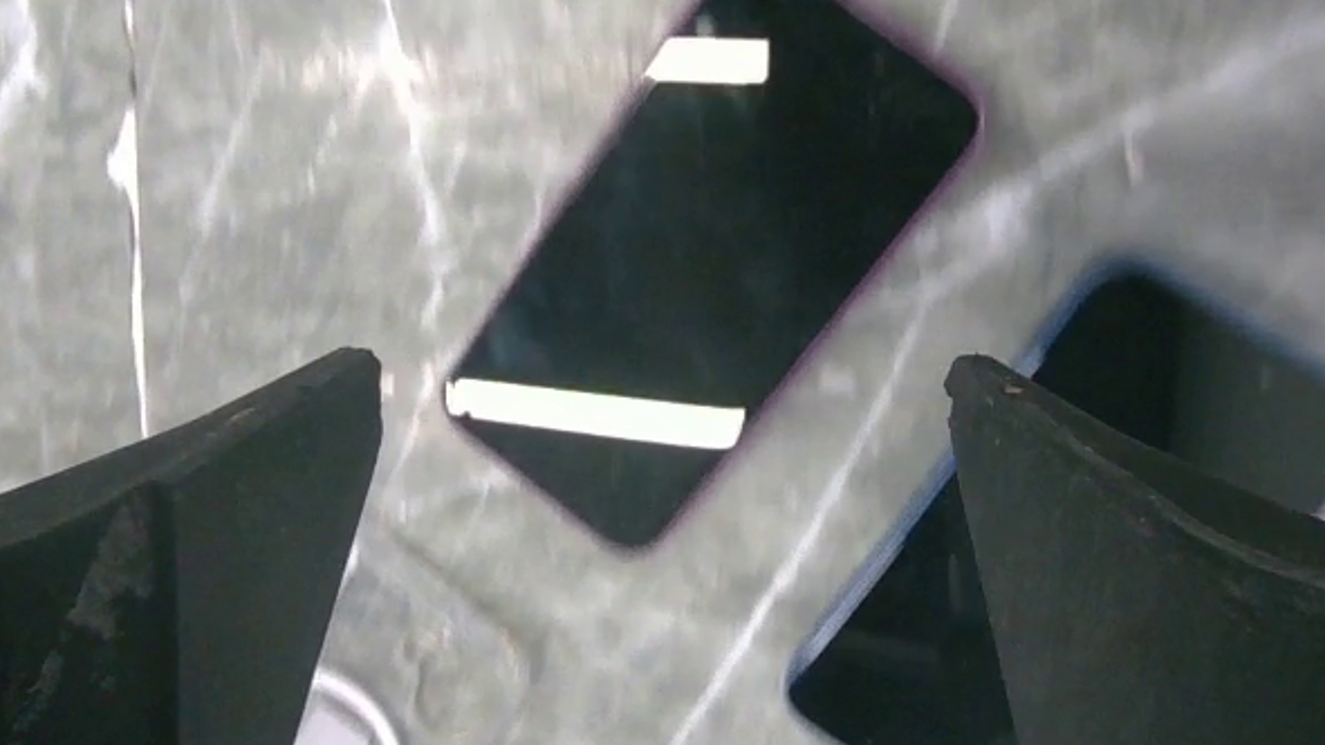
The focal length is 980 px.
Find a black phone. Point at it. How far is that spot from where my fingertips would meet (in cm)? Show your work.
Where the fingertips would meet: pixel (659, 376), depth ≈ 14.9 cm
Black phone: pixel (788, 144), depth ≈ 22.5 cm
Ahead = object depth - fingertip depth = 22.5 - 14.9 = 7.6 cm
Right of the fingertips ≈ 2.7 cm
Down from the fingertips ≈ -4.4 cm
Total distance = √(ahead² + right² + down²) = √(7.6² + 2.7² + (-4.4)²) = 9.2 cm
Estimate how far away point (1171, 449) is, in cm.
21.9
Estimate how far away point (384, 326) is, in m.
0.26
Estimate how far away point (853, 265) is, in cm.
23.0
